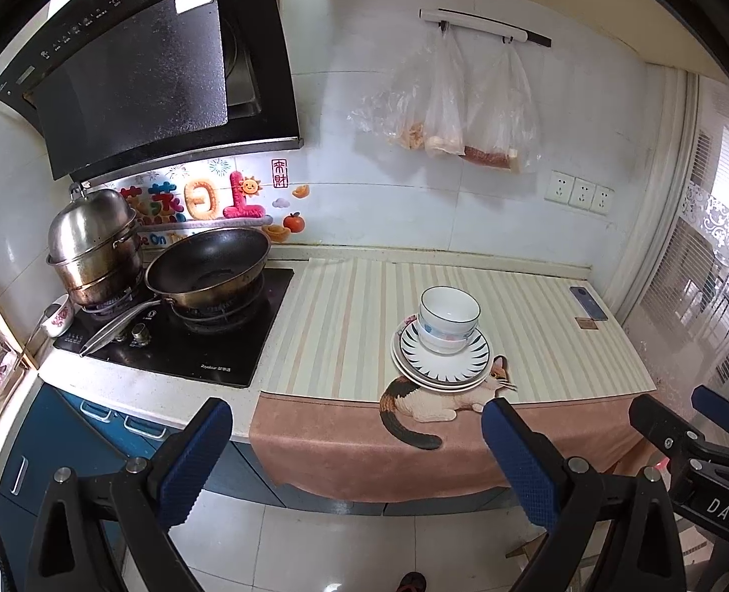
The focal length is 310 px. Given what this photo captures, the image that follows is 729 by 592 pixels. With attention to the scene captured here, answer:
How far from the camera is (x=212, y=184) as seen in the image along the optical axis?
76.1cm

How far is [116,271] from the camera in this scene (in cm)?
59.2

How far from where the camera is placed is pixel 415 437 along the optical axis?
460mm

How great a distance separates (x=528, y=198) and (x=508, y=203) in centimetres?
6.5

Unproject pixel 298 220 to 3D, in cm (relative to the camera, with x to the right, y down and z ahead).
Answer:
(-18.7, -21.7, 83.6)

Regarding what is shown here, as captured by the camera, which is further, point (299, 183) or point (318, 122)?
point (299, 183)

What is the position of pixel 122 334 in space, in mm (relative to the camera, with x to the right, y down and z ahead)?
(-600, 89, 576)

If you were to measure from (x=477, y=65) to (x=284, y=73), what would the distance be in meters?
0.436

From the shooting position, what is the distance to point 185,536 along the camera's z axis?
0.762m

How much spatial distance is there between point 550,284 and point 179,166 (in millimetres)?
1185

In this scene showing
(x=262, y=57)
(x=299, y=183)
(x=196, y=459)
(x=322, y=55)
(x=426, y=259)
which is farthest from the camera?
(x=426, y=259)

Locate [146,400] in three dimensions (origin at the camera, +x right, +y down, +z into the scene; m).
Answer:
(-0.441, 0.208, 0.474)

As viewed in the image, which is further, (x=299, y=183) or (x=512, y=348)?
(x=299, y=183)

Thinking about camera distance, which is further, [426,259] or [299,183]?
[426,259]

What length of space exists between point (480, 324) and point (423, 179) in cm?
39.4

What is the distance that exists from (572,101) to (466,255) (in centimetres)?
57.4

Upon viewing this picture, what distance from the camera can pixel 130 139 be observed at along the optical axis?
467 mm

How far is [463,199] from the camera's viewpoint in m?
0.768

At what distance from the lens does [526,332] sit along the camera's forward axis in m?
0.666

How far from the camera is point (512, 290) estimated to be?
80.4 centimetres

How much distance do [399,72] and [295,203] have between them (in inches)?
17.58

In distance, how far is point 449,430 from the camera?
0.472 meters

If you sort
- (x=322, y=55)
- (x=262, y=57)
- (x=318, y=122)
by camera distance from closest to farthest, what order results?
(x=262, y=57), (x=322, y=55), (x=318, y=122)
